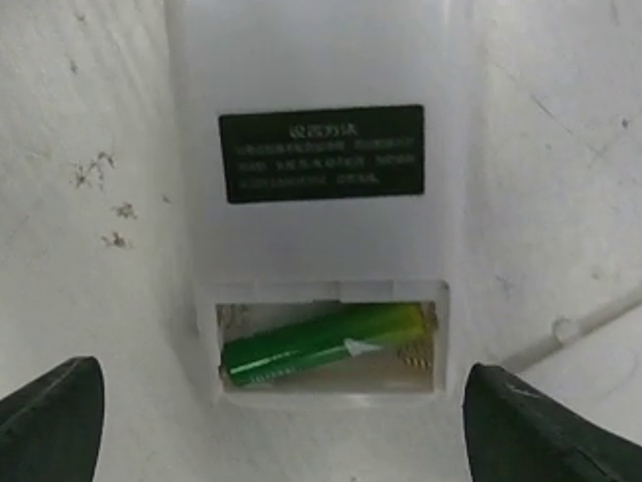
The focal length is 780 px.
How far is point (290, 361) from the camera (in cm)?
16.4
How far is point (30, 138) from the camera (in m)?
0.162
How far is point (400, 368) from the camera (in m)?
0.166
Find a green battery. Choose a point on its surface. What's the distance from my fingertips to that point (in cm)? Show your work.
Where the fingertips would meet: at (280, 382), depth ≈ 14.9 cm
Green battery: at (363, 327), depth ≈ 15.9 cm
Forward = object depth − fingertip depth = 15.9 − 14.9 = 1.0 cm
Right of the fingertips ≈ 1.7 cm
Down from the fingertips ≈ -1.0 cm
Total distance = √(forward² + right² + down²) = √(1.0² + 1.7² + (-1.0)²) = 2.2 cm
